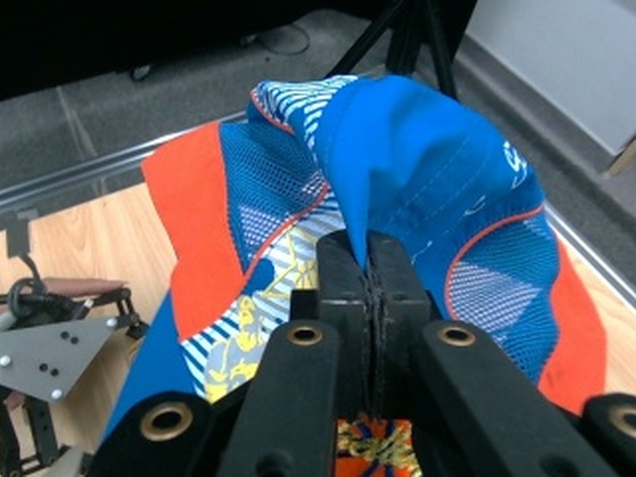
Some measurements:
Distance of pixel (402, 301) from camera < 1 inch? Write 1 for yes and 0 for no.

0

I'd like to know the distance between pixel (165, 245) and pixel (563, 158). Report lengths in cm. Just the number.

142

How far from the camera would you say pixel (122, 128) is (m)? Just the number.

1.40

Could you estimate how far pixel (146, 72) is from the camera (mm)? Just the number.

1520

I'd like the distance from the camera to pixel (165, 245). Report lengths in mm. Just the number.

452

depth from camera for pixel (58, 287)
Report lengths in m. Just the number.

0.33

